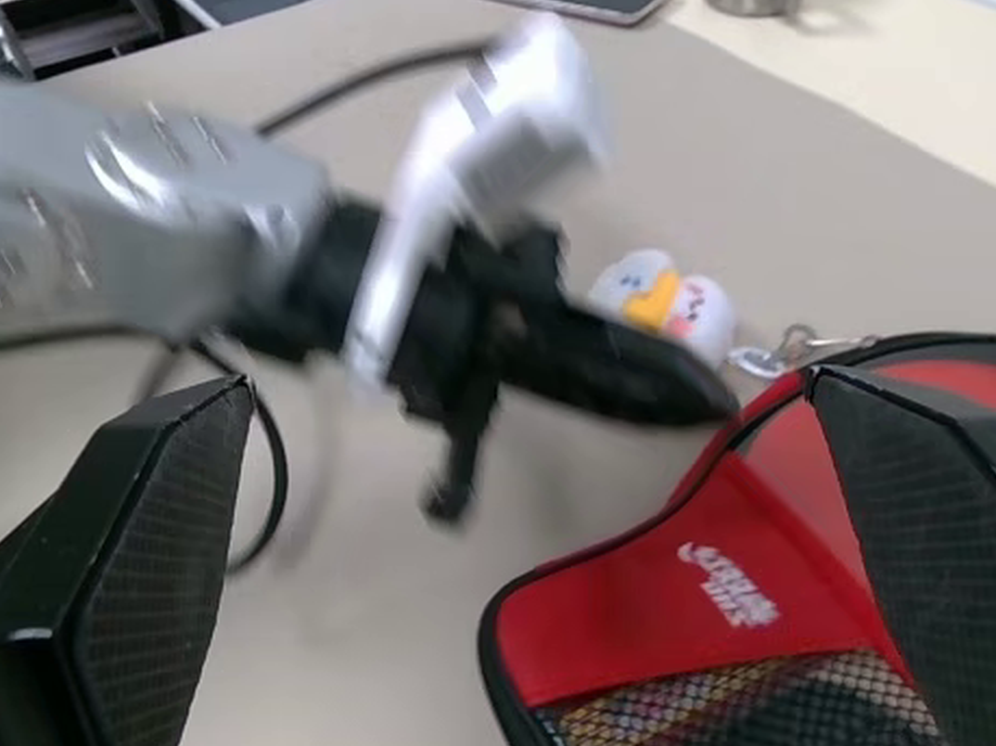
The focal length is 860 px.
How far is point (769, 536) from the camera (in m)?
0.291
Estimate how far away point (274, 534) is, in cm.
31.4
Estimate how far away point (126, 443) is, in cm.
7.8
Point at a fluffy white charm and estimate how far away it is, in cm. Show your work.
Position in the image: (639, 291)
Edge pixels: (608, 269), (734, 333)
Span in the image = sqrt((734 - 608)^2 + (333 - 269)^2) = 141 px
Actual span: about 5.7 cm
Depth = focal length * actual span / span in the image = 860 * 5.7 / 141 = 34.8 cm
